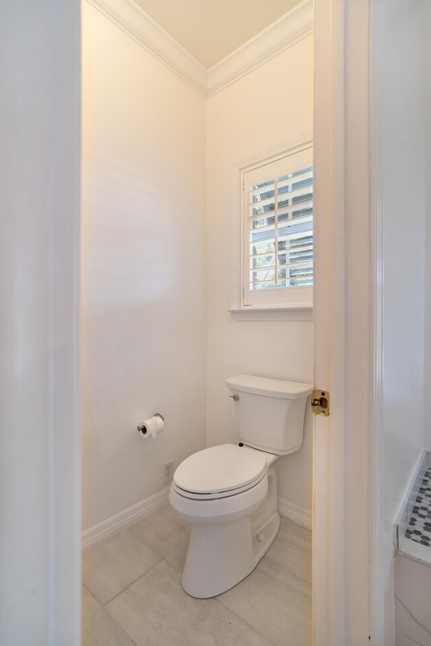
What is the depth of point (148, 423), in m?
1.566
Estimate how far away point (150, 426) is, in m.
1.561
